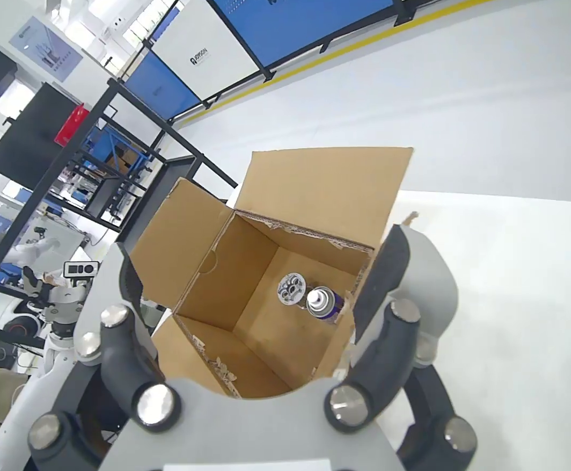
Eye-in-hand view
The surface at 361,27 is more remote from the camera than the surface at 182,417 by 77.0 in.
The distance between the lens and the surface at 308,396 is 2.5 in.
The surface at 320,202 appears at a camera distance of 13.9 in.
From the camera's viewpoint, the closer of the surface at 186,12 and the surface at 337,13 is the surface at 337,13.
The range from the camera to the surface at 490,292 is 13.6 in.
The estimated distance from the surface at 490,292 to the surface at 308,396 is 15.0 in.
